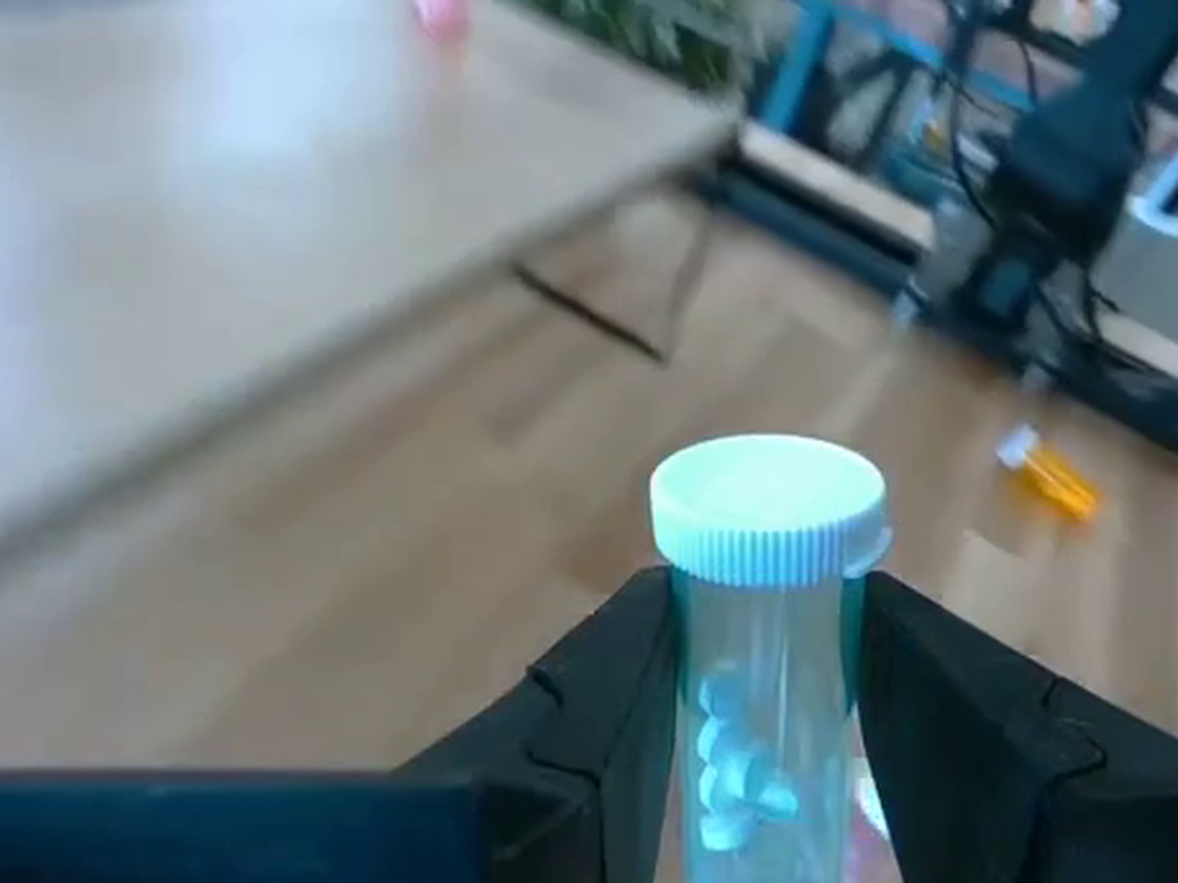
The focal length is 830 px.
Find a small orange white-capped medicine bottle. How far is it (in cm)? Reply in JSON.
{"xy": [1040, 469], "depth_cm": 51.6}
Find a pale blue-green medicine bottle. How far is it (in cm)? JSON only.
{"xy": [766, 500], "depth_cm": 10.0}
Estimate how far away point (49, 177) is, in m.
0.225
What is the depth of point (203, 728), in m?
0.278
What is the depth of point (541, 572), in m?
0.364
